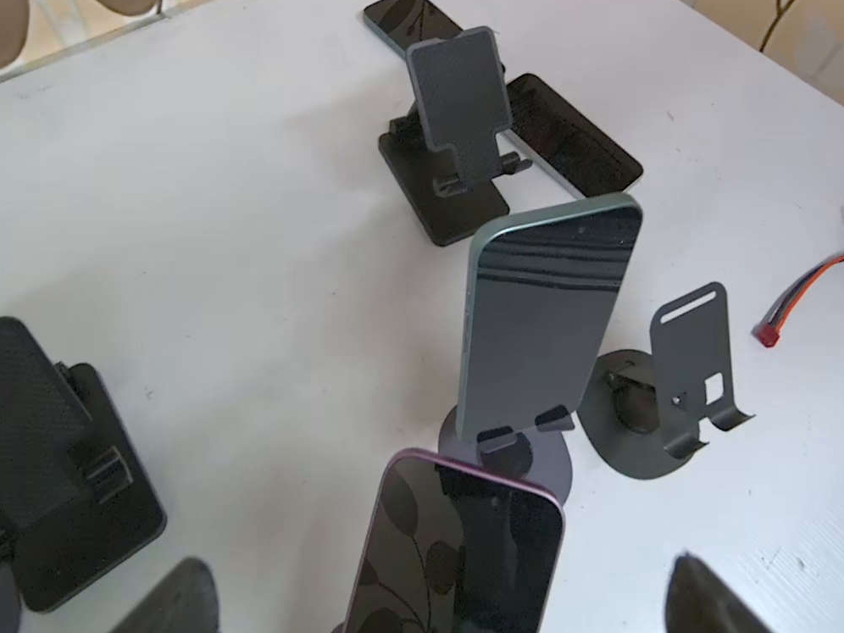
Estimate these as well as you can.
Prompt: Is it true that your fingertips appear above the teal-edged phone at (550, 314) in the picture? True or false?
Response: False

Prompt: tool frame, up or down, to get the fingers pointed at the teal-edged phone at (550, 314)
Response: Down

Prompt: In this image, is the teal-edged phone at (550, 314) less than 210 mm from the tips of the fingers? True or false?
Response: True

